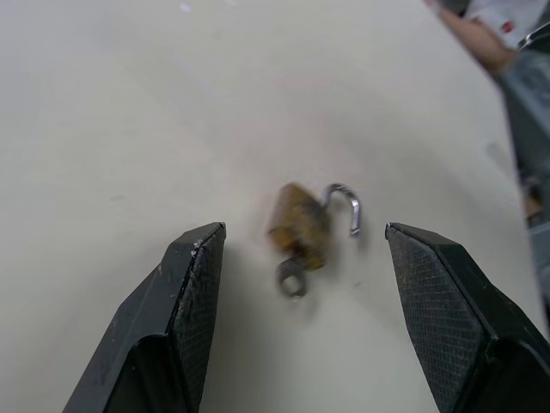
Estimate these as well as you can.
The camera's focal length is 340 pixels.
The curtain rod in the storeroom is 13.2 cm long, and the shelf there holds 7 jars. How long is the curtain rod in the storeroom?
13.2 cm
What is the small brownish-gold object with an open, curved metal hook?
an open padlock
what depth is the point at 235,249 at
Roughly 4.2 inches
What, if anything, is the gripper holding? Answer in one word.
Nothing
The brass padlock at pixel 299,226 vs the point at 464,391: is the first one farther from the camera?
Yes
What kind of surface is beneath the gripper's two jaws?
a plain whitish tabletop
Quick one: the point at 276,195 or the point at 102,276, which is farther out from the camera?
The point at 276,195
